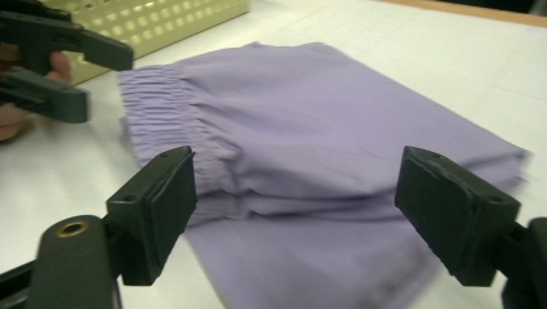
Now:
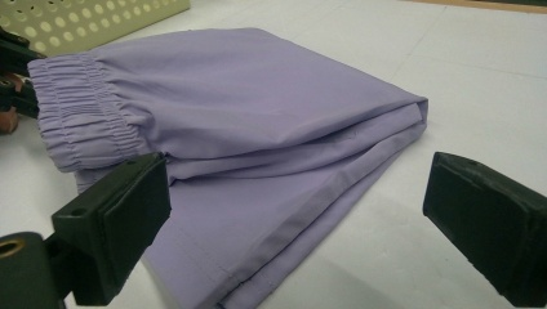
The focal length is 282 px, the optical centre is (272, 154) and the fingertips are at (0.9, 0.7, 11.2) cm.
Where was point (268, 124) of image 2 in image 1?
[351, 165]
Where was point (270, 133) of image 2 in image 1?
[357, 178]
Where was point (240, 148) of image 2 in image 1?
[326, 192]
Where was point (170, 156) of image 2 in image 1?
[253, 191]
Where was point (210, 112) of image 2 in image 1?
[290, 147]
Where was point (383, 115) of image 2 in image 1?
[479, 165]
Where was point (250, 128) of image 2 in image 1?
[334, 169]
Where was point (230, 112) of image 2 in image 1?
[309, 147]
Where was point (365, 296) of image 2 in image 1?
out of view
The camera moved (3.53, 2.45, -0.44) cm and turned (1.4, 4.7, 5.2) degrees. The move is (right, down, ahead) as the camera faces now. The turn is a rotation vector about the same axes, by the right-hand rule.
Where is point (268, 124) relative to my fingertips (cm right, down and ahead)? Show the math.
In image 1: (351, 165)
Lens distortion: small
With the camera's turn undone = (351, 165) rotated by (-1.4, -4.7, -5.2) degrees = (328, 166)
Disparity in x = 328 - 268 = 60 px
Pixels from centre = 328 - 272 = 56 px
Depth = (focal length × move right - pixels from centre × move ahead) / disparity = (282 × 3.53 - 56 × (-0.44)) / 60 = (995.46 - (-24.64)) / 60 = 1020.1 / 60 = 17.0 cm
Right of the camera = (x - centre x) × depth / focal length = (268 - 272) × 17.0 / 282 = -0.2 cm
Down from the camera = (y - centre y) × depth / focal length = (124 - 154) × 17.0 / 282 = -1.8 cm
From the fingertips = (right, down, depth) - fingertips = (-0.2, -1.8, 17.0) - (0.9, 0.7, 11.2) = (-1.1, -2.5, 5.8) cm
Would closing now pinch that exact spot? no
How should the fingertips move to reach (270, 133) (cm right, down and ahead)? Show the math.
In image 1: (357, 178)
Lens distortion: small
With the camera's turn undone = (357, 178) rotated by (-1.4, -4.7, -5.2) degrees = (335, 178)
Disparity in x = 335 - 270 = 65 px
Pixels from centre = 335 - 272 = 63 px
Depth = (focal length × move right - pixels from centre × move ahead) / disparity = (282 × 3.53 - 63 × (-0.44)) / 65 = (995.46 - (-27.72)) / 65 = 1023.18 / 65 = 15.7 cm
Right of the camera = (x - centre x) × depth / focal length = (270 - 272) × 15.7 / 282 = -0.1 cm
Down from the camera = (y - centre y) × depth / focal length = (133 - 154) × 15.7 / 282 = -1.2 cm
From the fingertips = (right, down, depth) - fingertips = (-0.1, -1.2, 15.7) - (0.9, 0.7, 11.2) = (-1.0, -1.9, 4.5) cm
Would closing now pinch that exact spot? no
